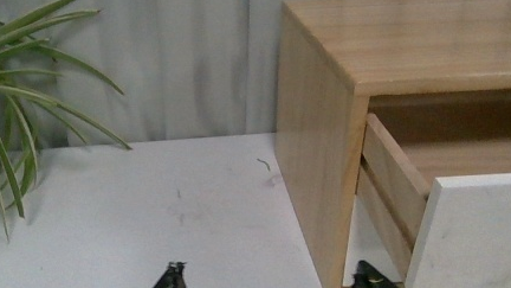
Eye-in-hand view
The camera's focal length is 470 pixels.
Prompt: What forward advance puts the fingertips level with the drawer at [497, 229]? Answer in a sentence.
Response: The approach depth from the fingertips to the drawer at [497, 229] is about 0.12 m.

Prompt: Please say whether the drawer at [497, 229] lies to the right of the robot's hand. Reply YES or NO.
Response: YES.

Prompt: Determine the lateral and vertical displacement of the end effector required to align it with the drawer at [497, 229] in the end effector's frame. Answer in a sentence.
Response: The alignment correction needed for the drawer at [497, 229] in gripper coordinates is 0.14 m right and 0.08 m down.

